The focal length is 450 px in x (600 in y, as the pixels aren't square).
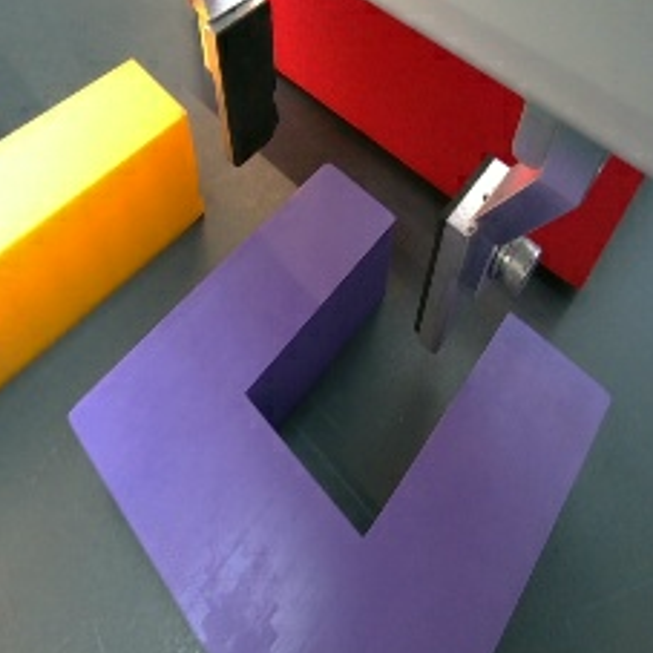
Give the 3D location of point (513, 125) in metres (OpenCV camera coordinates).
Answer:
(0.062, -0.050, 0.150)

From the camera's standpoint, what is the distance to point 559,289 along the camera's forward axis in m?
0.17

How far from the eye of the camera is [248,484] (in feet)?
0.35

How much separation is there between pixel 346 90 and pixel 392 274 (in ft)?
0.23

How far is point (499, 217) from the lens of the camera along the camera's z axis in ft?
0.35

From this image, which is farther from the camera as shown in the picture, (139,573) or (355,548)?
(139,573)

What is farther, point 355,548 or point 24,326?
point 24,326

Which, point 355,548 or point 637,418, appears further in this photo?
point 637,418

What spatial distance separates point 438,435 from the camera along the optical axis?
0.11 metres

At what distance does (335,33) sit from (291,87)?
0.139 ft

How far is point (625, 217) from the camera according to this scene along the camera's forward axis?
18.7 cm

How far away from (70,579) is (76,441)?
1.26 inches

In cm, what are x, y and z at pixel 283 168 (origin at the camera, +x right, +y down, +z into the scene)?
(-1.9, -5.2, 19.6)

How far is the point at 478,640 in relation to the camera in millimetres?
93

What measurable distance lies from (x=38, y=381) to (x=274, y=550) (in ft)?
0.34

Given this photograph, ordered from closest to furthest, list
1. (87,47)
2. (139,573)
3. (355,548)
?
(355,548), (139,573), (87,47)

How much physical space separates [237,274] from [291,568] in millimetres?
65

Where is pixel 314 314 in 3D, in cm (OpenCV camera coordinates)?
(-0.3, -0.3, 12.8)

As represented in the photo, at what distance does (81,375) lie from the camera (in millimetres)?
150

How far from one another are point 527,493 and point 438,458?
0.069 feet

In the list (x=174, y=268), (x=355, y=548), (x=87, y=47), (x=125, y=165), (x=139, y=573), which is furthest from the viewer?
(x=87, y=47)

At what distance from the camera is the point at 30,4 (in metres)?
0.26

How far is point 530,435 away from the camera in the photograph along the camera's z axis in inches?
4.44
